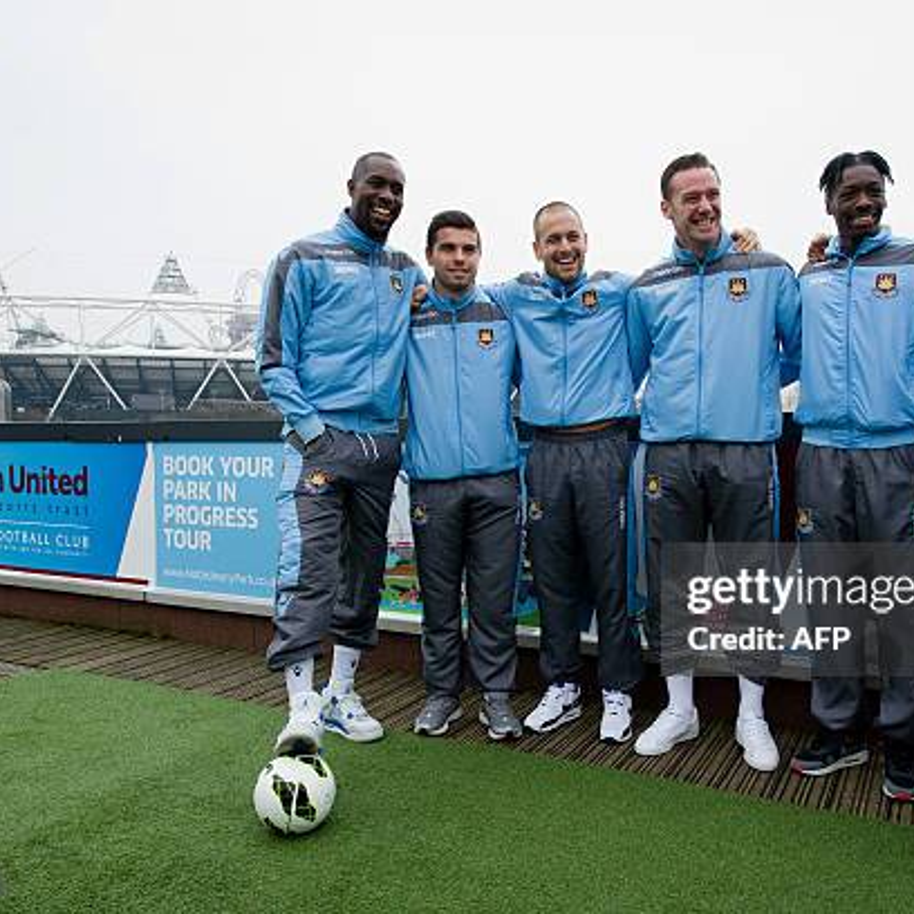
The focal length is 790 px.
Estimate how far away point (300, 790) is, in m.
2.354
